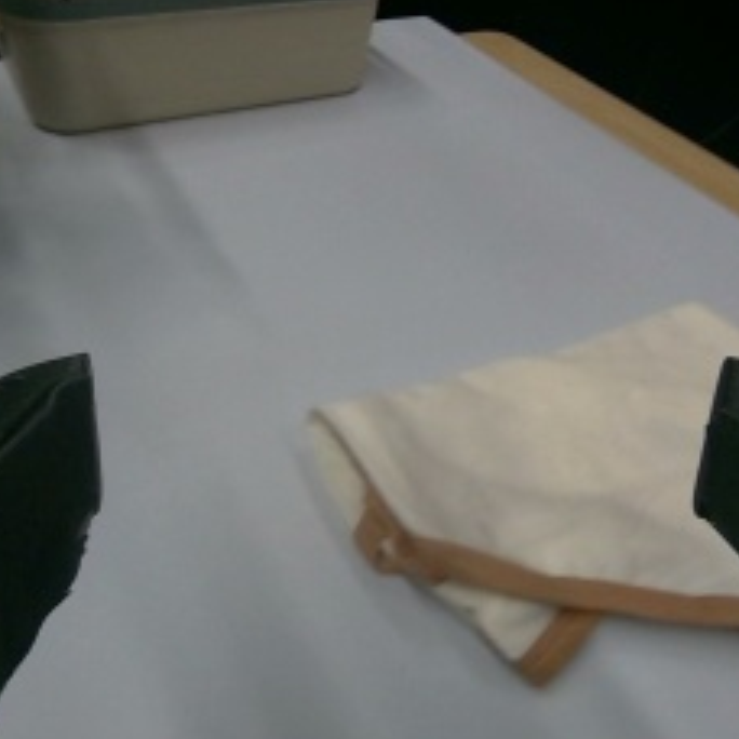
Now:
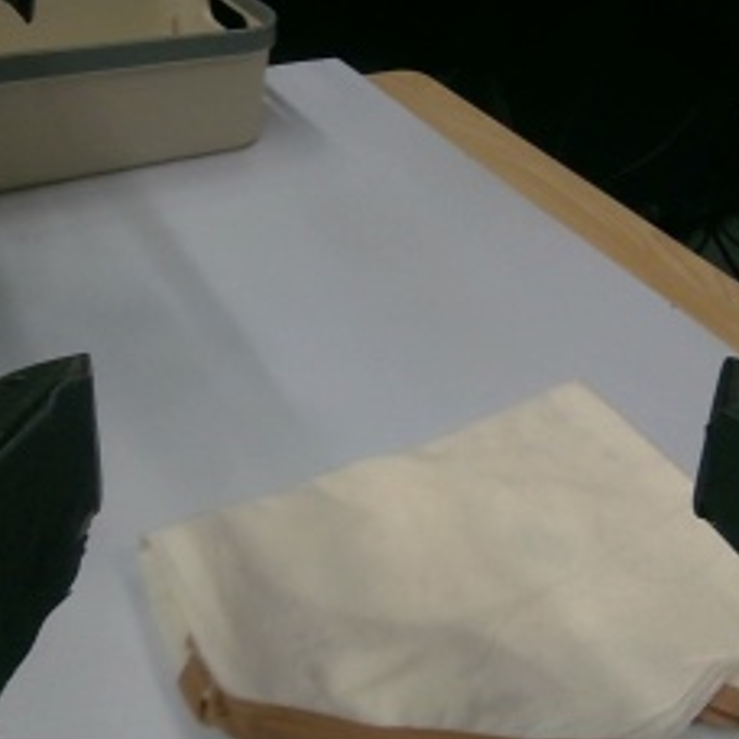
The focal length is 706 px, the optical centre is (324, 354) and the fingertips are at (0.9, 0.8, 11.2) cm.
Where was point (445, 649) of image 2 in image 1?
[600, 517]
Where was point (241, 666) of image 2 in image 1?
[422, 512]
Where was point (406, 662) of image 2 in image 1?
[565, 525]
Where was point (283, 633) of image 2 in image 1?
[451, 494]
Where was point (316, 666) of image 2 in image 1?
[483, 523]
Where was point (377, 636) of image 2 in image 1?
[535, 503]
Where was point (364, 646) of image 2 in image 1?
[525, 510]
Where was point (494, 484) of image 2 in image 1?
[627, 385]
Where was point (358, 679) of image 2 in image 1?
[522, 536]
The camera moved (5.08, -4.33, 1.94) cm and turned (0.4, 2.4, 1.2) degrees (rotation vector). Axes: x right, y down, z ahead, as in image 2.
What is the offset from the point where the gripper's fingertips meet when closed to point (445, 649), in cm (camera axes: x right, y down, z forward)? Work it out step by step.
Same point in image 1: (600, 517)
Lens distortion: small
Corrected for the turn = (600, 517) rotated by (-0.4, -2.4, -1.2) degrees = (570, 514)
Shift in y = 514 - 649 = -135 px
Pixels from centre = 514 - 354 = 160 px
Depth = (focal length * move down - pixels from centre * move ahead) / shift = (706 * (-4.33) - 160 * 1.94) / (-135) = (-3056.98 - 310.4) / (-135) = -3367.38 / (-135) = 24.9 cm
Right of the camera = (x - centre x) * depth / focal length = (445 - 324) * 24.9 / 706 = 4.3 cm
Down from the camera = (y - centre y) * depth / focal length = (649 - 354) * 24.9 / 706 = 10.4 cm
Offset = (right, down, depth) - fingertips = (4.3, 10.4, 24.9) - (0.9, 0.8, 11.2) = (3.4, 9.6, 13.7) cm
Between the fingers? no
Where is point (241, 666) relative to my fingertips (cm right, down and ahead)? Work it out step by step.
Same point in image 1: (422, 512)
Lens distortion: small
Corrected for the turn = (422, 512) rotated by (-0.4, -2.4, -1.2) degrees = (395, 515)
Shift in x = 395 - 241 = 154 px
Pixels from centre = 395 - 324 = 71 px
Depth = (focal length * move right - pixels from centre * move ahead) / shift = (706 * 5.08 - 71 * 1.94) / 154 = (3586.48 - 137.74) / 154 = 3448.74 / 154 = 22.4 cm
Right of the camera = (x - centre x) * depth / focal length = (241 - 324) * 22.4 / 706 = -2.6 cm
Down from the camera = (y - centre y) * depth / focal length = (666 - 354) * 22.4 / 706 = 9.9 cm
Offset = (right, down, depth) - fingertips = (-2.6, 9.9, 22.4) - (0.9, 0.8, 11.2) = (-3.5, 9.1, 11.2) cm
Between the fingers? no
